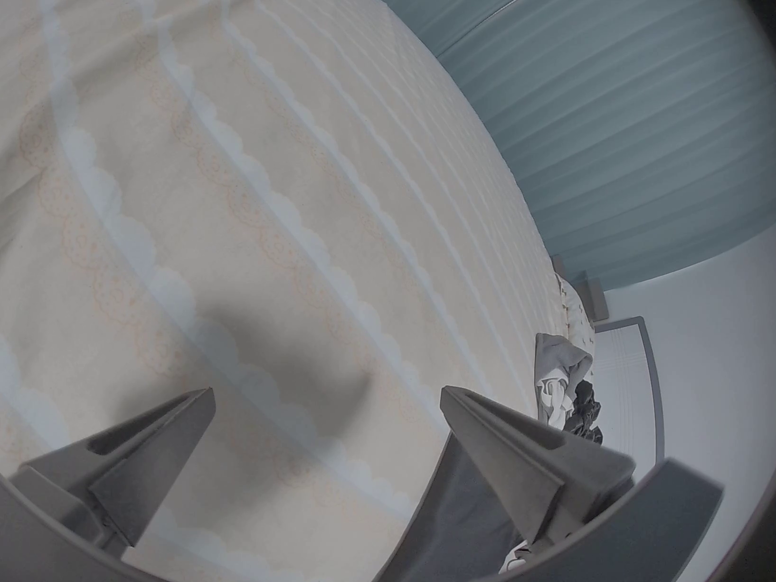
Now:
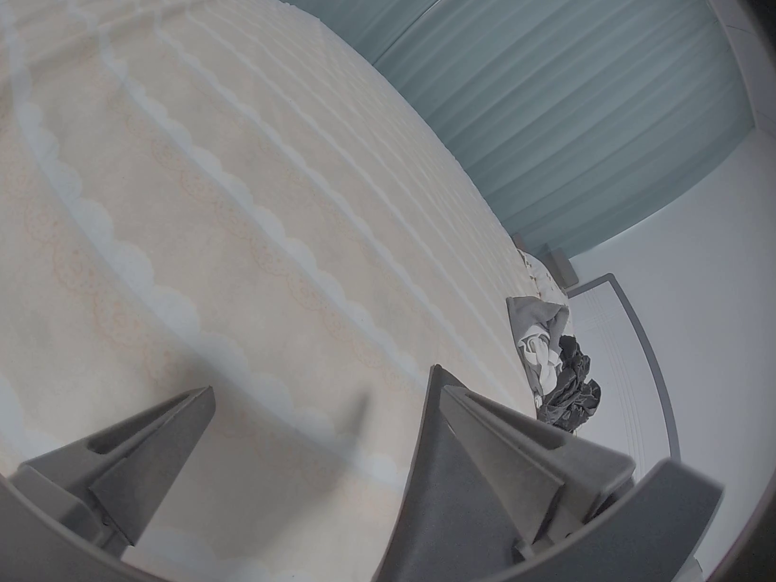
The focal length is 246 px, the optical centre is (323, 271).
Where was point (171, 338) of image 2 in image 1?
[256, 411]
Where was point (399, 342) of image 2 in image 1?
[437, 396]
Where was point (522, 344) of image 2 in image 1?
[541, 384]
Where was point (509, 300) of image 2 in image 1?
[538, 336]
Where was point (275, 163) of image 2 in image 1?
[351, 209]
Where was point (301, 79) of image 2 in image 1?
[375, 89]
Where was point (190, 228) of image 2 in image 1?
[271, 298]
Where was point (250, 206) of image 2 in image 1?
[328, 267]
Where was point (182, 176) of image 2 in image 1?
[262, 233]
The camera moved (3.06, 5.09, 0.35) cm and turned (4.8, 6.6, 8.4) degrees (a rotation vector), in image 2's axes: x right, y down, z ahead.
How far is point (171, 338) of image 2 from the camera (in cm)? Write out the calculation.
Match in image 1: (256, 411)
Lens distortion: too large to triangulate
Depth: about 9.1 cm
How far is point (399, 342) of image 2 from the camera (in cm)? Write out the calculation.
Match in image 1: (437, 396)
Lens distortion: too large to triangulate
Depth: about 17.6 cm
